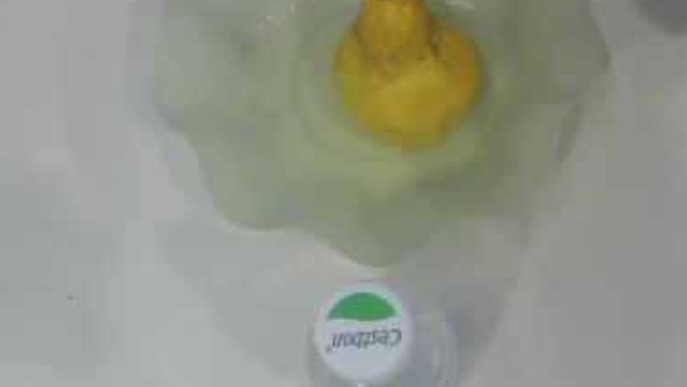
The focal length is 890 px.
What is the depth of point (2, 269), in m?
0.486
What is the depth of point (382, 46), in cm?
40.8
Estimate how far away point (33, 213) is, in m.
0.492
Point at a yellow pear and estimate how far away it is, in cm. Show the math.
Position in the image: (406, 64)
Opposite edges: (354, 21), (453, 123)
Size in the image = √((453 − 354)² + (123 − 21)²) = 142 px
True size ≈ 7.0 cm
Distance = focal length × true size / size in the image = 890 × 7.0 / 142 = 43.9 cm
